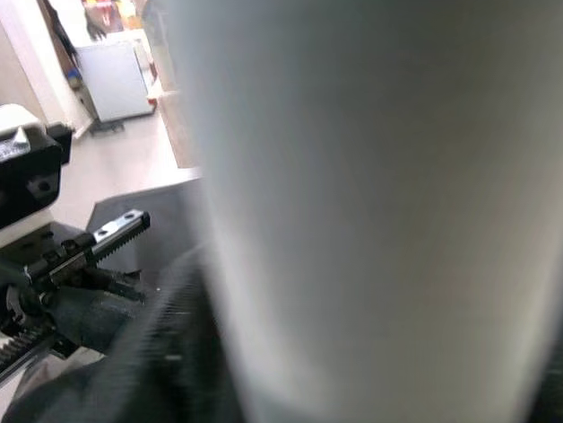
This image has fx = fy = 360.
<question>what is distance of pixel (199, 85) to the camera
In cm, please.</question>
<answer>about 5.0 cm</answer>
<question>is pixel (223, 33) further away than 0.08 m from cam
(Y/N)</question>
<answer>N</answer>
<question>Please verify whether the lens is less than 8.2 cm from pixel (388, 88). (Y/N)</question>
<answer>Y</answer>
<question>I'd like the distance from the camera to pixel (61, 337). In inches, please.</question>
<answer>about 6.6 in</answer>
